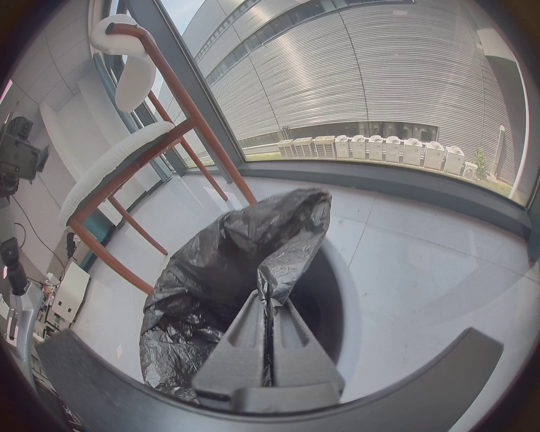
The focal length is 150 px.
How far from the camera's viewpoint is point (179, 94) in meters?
0.230

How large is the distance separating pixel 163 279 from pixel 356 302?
0.351 metres

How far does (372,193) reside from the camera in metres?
0.426

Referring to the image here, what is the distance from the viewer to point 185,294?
17.5 centimetres

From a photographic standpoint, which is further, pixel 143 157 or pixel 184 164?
pixel 184 164

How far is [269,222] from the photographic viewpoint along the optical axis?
155 millimetres

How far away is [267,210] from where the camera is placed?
6.39 inches

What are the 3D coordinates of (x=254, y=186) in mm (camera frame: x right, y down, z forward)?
(-81, -155, 750)

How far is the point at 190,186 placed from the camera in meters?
1.258

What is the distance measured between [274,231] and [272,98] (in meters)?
0.592

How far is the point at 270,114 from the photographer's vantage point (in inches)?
21.87

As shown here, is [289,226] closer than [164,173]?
Yes

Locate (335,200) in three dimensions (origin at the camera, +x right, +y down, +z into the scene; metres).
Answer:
(0.224, -0.055, 0.472)

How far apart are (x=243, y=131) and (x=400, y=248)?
2.751ft

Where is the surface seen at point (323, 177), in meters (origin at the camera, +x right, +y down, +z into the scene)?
(0.205, -0.151, 0.536)

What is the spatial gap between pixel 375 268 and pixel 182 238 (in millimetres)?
799

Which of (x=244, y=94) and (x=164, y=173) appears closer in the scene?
(x=244, y=94)

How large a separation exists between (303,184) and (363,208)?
28.2cm

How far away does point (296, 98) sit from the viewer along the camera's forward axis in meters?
0.436

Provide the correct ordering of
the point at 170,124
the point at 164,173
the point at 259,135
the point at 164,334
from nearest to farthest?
the point at 164,334 → the point at 170,124 → the point at 259,135 → the point at 164,173

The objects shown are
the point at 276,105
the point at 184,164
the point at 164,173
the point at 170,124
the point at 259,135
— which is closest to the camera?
the point at 170,124

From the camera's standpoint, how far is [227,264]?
18.4 centimetres

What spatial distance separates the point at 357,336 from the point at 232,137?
974mm
